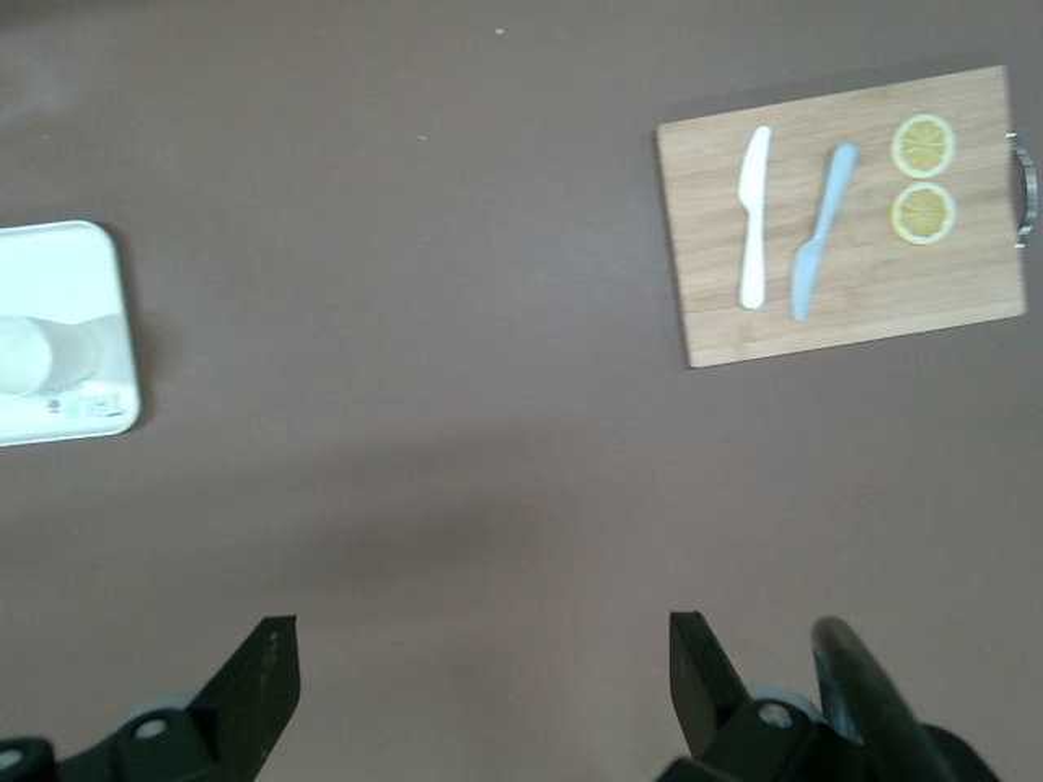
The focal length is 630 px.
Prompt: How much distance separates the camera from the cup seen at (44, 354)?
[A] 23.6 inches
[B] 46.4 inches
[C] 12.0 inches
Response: [A] 23.6 inches

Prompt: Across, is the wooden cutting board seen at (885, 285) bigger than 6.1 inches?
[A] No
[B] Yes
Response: [B] Yes

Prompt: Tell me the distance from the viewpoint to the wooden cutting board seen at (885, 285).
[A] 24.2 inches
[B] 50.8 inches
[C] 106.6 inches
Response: [A] 24.2 inches

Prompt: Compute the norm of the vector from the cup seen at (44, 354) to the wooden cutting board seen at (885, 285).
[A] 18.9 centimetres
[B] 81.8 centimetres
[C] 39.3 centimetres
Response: [B] 81.8 centimetres

